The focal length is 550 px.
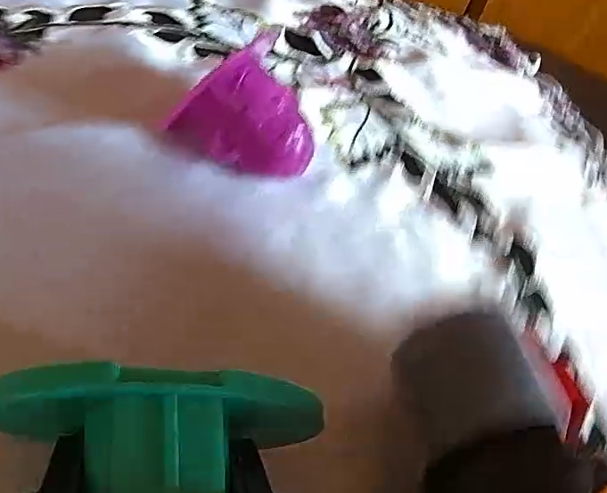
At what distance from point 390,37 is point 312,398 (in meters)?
0.27

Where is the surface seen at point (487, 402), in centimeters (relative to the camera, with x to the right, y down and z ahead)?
(4.2, 3.2, 11.3)

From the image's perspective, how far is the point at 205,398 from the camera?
95 mm

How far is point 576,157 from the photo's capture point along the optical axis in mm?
328

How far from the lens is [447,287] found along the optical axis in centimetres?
20.0

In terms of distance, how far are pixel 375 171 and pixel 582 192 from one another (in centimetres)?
15.8

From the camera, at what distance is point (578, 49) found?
60.3cm

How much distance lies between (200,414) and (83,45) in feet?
0.62

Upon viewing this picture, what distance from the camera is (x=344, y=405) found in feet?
0.50

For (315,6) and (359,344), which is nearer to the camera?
(359,344)

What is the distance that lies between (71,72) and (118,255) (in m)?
0.10

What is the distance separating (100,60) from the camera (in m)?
0.21

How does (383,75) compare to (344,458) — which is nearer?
(344,458)

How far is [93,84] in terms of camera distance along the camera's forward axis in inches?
7.94

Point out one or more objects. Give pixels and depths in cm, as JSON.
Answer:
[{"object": "green spool", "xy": [158, 490], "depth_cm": 8.5}]

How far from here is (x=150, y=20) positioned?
9.74 inches

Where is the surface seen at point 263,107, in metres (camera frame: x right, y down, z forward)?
(-0.012, -0.047, 0.180)
